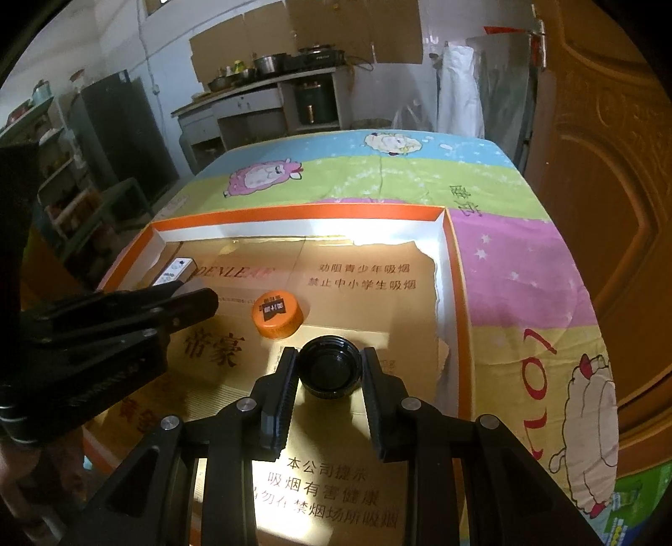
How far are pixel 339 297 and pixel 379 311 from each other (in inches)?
1.10

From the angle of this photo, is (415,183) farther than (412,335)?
Yes

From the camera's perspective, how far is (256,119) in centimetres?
152.3

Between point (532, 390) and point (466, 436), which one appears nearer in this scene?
point (466, 436)

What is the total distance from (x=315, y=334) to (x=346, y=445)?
0.218 feet

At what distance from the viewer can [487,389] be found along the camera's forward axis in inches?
4.59

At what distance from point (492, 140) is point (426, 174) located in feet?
4.054

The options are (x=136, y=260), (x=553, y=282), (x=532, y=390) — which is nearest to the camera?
(x=532, y=390)

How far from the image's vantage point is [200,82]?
149.1cm

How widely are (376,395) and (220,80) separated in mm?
1902

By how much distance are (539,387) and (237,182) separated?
400mm

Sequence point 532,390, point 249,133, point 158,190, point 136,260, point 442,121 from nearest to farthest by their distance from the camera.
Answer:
point 532,390 < point 136,260 < point 442,121 < point 249,133 < point 158,190

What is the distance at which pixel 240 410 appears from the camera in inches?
2.74

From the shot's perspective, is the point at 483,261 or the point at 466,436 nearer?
the point at 466,436

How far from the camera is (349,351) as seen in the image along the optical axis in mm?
117

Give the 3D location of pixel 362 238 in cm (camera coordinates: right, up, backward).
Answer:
(2.4, 3.8, -19.8)

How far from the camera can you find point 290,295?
0.155 metres

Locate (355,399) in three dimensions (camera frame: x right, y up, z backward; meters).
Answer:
(0.012, -0.057, -0.124)

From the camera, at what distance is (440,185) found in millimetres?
250

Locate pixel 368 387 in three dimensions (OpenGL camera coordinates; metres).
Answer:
(0.014, -0.037, -0.092)

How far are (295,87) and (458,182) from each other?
148.3 centimetres

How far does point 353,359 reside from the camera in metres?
0.115

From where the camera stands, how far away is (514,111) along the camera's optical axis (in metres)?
0.757
